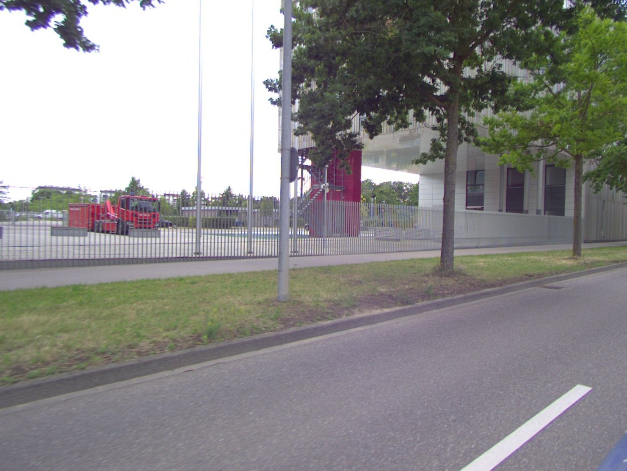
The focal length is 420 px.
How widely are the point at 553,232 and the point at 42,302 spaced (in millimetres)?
35161

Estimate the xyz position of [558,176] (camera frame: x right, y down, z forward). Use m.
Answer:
(28.60, -6.63, 49.56)

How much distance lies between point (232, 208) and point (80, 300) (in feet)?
25.4

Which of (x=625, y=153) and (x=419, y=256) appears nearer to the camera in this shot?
(x=419, y=256)

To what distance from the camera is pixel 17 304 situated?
6576 mm

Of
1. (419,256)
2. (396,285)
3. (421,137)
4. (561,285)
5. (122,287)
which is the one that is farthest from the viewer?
(421,137)

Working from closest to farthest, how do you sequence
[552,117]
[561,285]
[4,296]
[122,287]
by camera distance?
[4,296] < [122,287] < [561,285] < [552,117]

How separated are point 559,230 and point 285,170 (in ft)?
111

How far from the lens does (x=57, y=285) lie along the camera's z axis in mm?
8072

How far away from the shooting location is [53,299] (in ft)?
23.2

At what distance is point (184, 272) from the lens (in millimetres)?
10785

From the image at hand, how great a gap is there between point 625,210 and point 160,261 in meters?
51.9

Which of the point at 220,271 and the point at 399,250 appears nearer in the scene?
the point at 220,271

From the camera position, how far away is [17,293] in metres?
7.41

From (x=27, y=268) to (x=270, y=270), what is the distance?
6.10m

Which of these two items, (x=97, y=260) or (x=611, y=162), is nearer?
(x=97, y=260)

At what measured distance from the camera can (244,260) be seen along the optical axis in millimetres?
14264

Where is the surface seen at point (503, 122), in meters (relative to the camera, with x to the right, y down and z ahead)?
(7.86, -4.50, 17.50)

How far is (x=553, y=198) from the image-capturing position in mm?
40778

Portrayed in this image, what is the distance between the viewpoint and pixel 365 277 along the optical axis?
10619 mm

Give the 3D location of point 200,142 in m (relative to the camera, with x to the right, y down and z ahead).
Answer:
(-3.94, -3.13, 14.52)

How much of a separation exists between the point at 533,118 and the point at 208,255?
1310 cm

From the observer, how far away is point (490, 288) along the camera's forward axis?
30.7 ft
